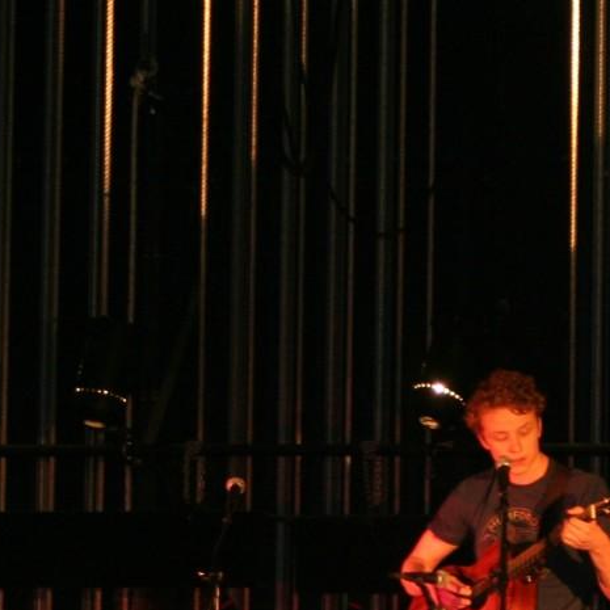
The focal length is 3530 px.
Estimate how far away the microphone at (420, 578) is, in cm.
1045.1
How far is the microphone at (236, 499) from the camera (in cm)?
1144.4
